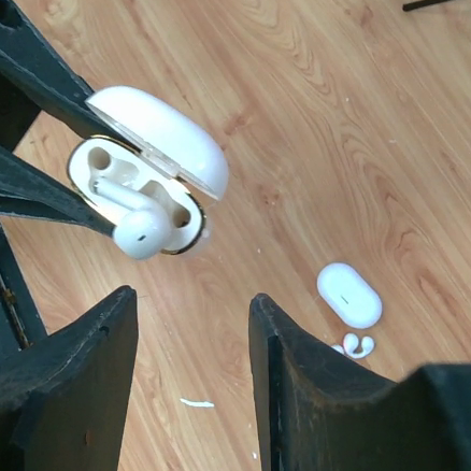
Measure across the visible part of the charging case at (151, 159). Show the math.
Real size ≈ 4.0 cm
Edges: (115, 223), (178, 112)
Size in the image = √((178 − 115)² + (223 − 112)²) = 128 px
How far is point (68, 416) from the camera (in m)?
0.075
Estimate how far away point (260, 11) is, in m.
0.518
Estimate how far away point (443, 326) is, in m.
0.428
